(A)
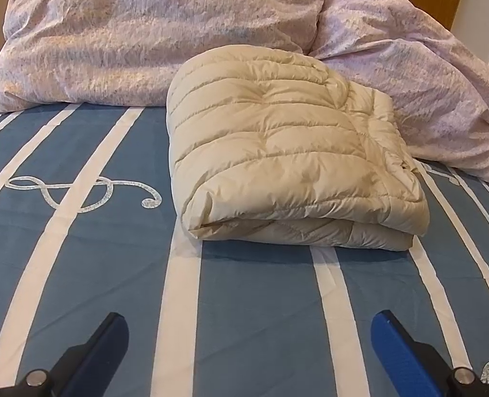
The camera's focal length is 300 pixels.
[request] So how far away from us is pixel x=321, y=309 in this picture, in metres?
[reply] 0.227
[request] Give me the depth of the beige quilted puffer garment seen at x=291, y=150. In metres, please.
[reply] 0.249
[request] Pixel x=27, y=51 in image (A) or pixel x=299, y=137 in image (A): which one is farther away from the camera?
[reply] pixel x=27, y=51 in image (A)
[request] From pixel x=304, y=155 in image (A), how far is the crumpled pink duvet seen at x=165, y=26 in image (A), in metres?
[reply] 0.365
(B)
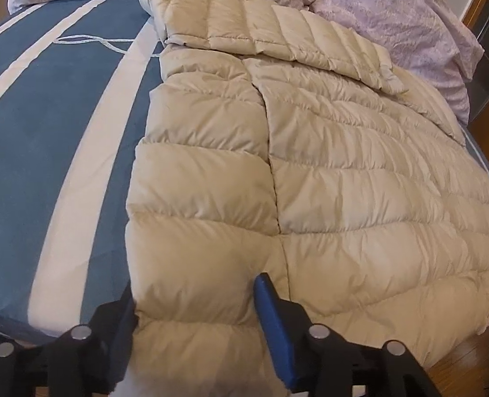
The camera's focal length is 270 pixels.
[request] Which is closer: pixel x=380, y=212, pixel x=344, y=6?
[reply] pixel x=380, y=212
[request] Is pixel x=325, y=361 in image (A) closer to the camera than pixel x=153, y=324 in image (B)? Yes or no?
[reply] No
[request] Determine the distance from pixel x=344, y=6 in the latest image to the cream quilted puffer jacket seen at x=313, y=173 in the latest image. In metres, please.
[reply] 0.539
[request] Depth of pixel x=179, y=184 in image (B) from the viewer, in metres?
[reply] 0.123
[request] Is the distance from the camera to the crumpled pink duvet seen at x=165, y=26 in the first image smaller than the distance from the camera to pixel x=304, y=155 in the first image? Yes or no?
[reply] No
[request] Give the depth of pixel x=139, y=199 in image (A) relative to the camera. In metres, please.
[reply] 0.295
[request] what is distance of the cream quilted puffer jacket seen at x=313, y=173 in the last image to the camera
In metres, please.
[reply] 0.154
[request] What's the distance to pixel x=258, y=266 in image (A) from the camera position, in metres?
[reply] 0.253
